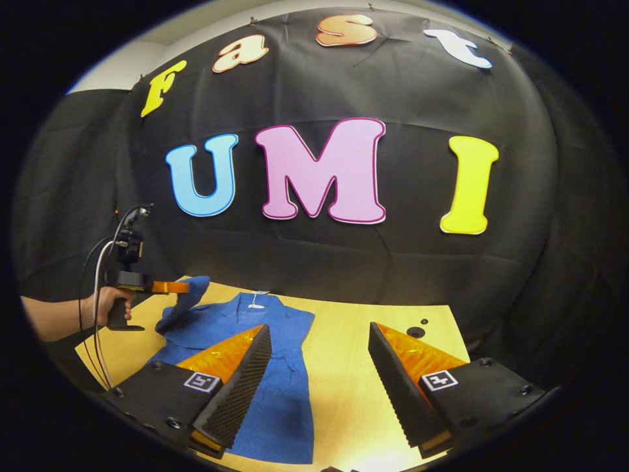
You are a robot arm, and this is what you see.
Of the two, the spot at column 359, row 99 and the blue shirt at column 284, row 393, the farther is the spot at column 359, row 99.
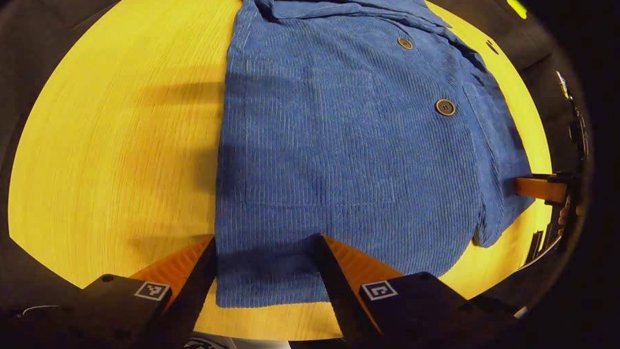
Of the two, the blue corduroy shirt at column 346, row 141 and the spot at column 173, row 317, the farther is the blue corduroy shirt at column 346, row 141.
